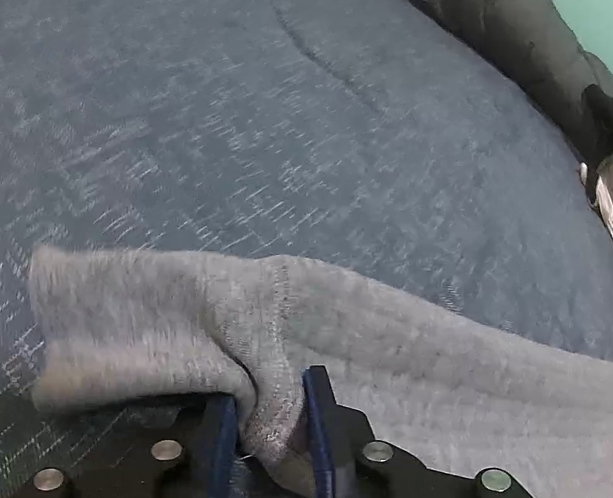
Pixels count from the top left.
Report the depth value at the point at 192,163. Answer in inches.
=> ~6.1 inches
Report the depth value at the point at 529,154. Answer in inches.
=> ~17.0 inches
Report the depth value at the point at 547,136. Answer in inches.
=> ~20.9 inches
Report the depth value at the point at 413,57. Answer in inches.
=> ~15.3 inches
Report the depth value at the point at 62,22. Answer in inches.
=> ~6.5 inches
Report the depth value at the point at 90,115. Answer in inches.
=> ~5.6 inches
